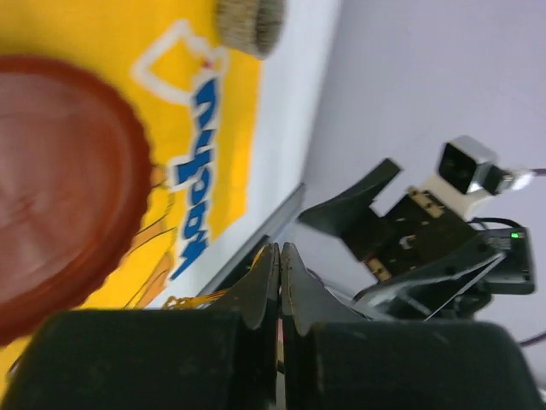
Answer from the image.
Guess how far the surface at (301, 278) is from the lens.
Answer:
9.7 cm.
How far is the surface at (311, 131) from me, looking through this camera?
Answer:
73.5 cm.
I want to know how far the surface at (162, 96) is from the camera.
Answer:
27.1 cm.
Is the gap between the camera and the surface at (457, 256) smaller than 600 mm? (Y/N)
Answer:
Y.
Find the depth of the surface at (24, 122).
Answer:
18.1 cm.
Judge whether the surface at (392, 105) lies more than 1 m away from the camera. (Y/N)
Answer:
N.
